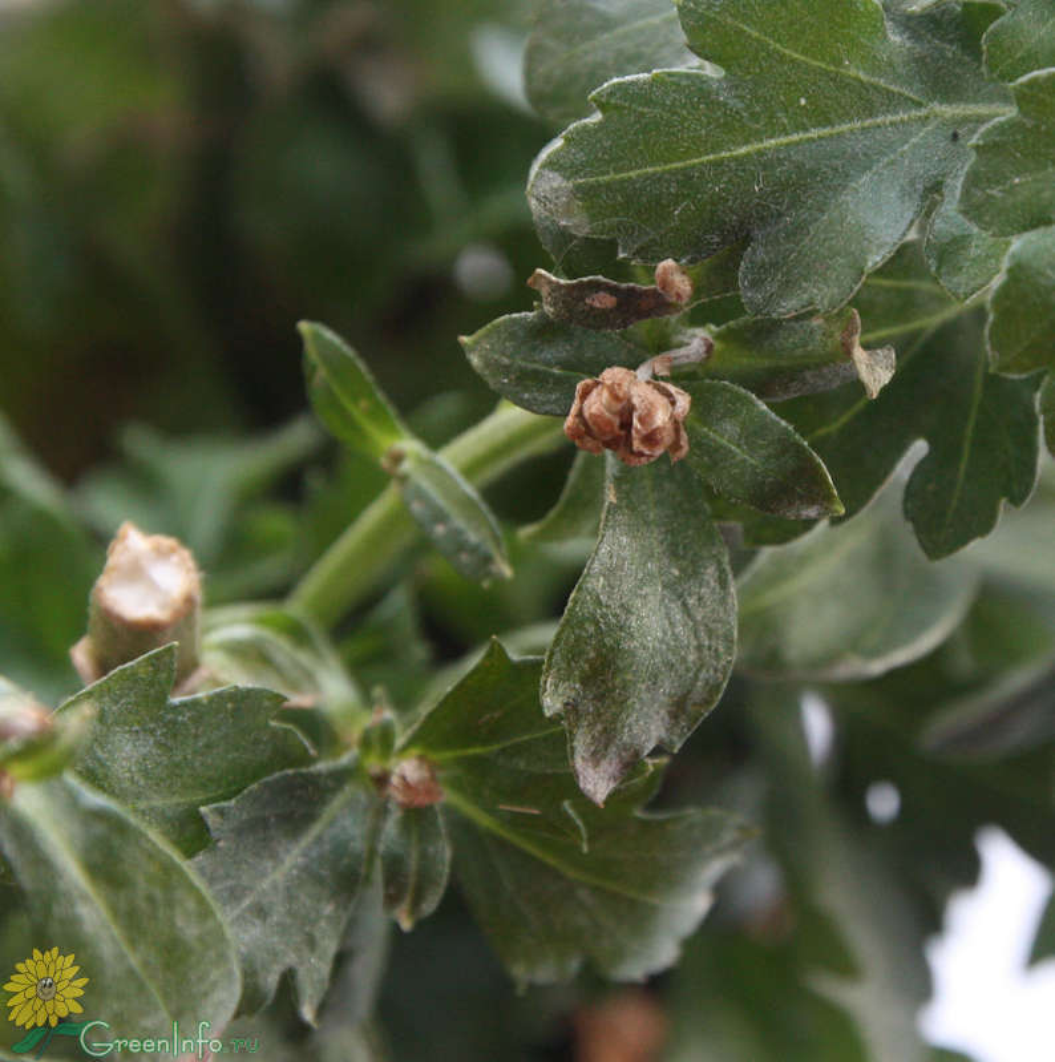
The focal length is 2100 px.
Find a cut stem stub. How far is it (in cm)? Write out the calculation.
Pixel: (141, 605)
Opposite edges: (93, 681), (174, 538)
Size in the image = sqrt((174 - 93)^2 + (681 - 538)^2) = 164 px
Physical size ≈ 1.0 cm
Distance = focal length * physical size / size in the image = 2100 * 1.0 / 164 = 12.8 cm
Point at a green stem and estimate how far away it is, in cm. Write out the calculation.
Pixel: (395, 521)
Opposite edges: (294, 606), (536, 415)
Size in the image = sqrt((536 - 294)^2 + (606 - 415)^2) = 308 px
Physical size ≈ 2.1 cm
Distance = focal length * physical size / size in the image = 2100 * 2.1 / 308 = 14.3 cm
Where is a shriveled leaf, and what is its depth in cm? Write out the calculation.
Pixel: (562, 839)
Opposite edges: (437, 706), (674, 958)
Size in the image = sqrt((674 - 437)^2 + (958 - 706)^2) = 346 px
Physical size ≈ 2.2 cm
Distance = focal length * physical size / size in the image = 2100 * 2.2 / 346 = 13.4 cm
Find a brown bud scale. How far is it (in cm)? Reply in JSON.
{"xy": [629, 418], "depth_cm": 11.1}
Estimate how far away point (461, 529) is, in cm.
12.8
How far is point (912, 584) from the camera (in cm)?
15.8
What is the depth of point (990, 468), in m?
0.12
